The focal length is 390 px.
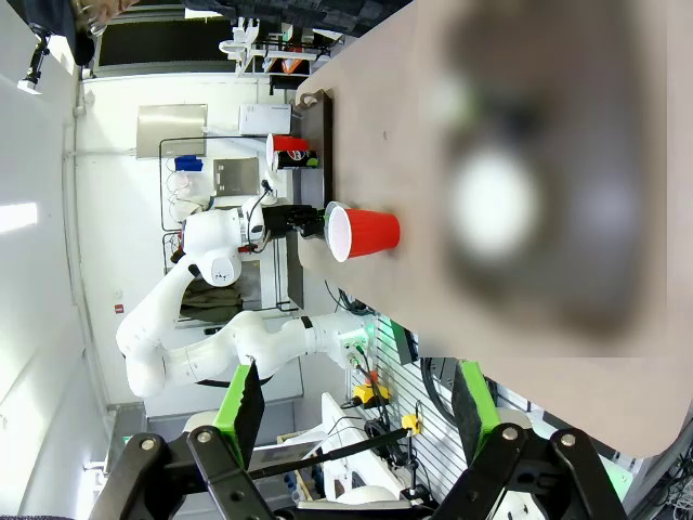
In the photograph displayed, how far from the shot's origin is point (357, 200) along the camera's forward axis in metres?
0.856

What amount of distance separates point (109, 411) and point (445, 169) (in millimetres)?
5211

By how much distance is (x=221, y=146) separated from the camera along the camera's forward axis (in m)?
4.227

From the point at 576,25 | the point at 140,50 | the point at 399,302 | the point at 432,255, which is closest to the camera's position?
the point at 576,25

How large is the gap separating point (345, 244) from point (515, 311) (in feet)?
1.041

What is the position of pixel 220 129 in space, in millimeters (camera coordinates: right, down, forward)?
(-1524, -1607, 4194)

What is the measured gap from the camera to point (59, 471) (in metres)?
2.442

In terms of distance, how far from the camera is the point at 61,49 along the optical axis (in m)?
2.833

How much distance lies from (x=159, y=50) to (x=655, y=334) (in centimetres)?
509.3

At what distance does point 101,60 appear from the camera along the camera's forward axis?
3.528 m

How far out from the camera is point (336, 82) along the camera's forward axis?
0.913m

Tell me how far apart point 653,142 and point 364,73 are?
629 mm

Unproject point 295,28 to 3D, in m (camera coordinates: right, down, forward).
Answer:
(-0.463, -1.949, 2.772)

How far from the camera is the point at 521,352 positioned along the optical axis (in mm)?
454

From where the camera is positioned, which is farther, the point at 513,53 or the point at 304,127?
the point at 304,127

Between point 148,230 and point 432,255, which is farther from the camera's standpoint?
point 148,230

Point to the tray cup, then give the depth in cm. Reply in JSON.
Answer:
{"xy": [287, 142], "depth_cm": 108.0}

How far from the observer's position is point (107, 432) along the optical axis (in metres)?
3.836
